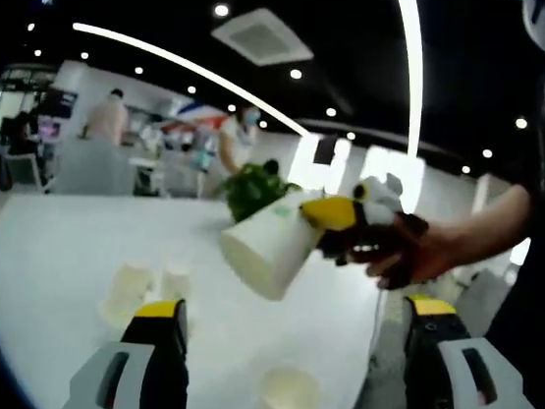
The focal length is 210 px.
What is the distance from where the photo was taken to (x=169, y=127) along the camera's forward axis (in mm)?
4327

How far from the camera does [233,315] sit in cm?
38.8

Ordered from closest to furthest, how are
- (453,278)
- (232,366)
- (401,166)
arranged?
(232,366) < (453,278) < (401,166)

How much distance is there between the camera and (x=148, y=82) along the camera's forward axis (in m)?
3.600

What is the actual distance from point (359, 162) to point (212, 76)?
3.852 metres

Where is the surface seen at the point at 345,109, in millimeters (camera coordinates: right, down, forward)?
(1468, -1980, 3824)

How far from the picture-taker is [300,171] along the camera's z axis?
214.40 inches

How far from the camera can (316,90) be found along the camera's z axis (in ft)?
11.298

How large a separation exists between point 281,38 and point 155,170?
2.143 metres

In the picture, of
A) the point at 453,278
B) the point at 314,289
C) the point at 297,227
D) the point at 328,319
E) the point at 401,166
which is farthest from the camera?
the point at 401,166

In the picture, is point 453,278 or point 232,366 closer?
point 232,366

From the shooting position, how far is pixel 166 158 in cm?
245.6

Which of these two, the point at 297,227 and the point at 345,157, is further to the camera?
the point at 345,157

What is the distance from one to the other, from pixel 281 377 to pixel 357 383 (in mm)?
185

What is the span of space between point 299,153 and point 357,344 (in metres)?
5.430

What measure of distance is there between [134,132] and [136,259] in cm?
459.2

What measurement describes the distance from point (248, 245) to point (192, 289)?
37.5cm

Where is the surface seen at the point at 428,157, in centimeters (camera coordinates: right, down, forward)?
(364.3, -114.5, 382.5)

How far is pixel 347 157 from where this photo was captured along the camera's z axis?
4.937 meters

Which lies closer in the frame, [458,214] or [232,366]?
[232,366]

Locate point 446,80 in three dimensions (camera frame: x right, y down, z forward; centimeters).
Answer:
(213.4, -161.6, 157.1)

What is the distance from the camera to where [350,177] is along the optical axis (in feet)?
15.891

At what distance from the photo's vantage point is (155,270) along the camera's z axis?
44.6 centimetres
